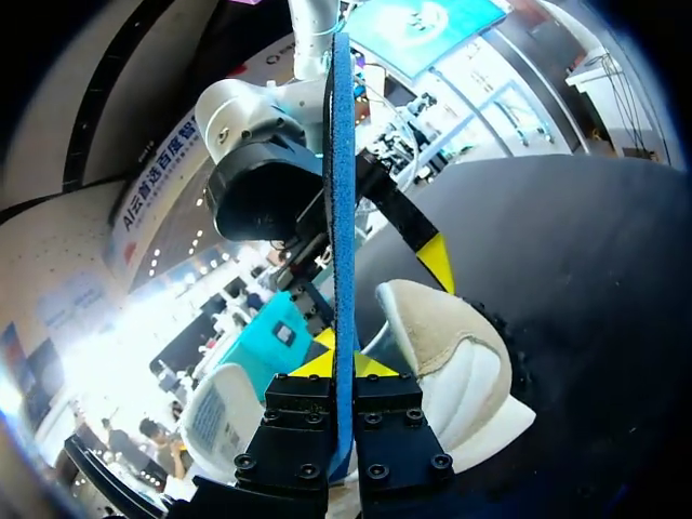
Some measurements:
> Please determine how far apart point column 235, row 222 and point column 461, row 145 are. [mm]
4534 millimetres
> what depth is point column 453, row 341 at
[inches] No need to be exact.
4 inches
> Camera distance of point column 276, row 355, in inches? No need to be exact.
17 inches
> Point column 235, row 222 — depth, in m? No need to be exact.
0.13 metres
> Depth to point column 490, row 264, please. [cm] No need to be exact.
23 centimetres
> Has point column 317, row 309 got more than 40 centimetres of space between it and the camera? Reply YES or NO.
NO
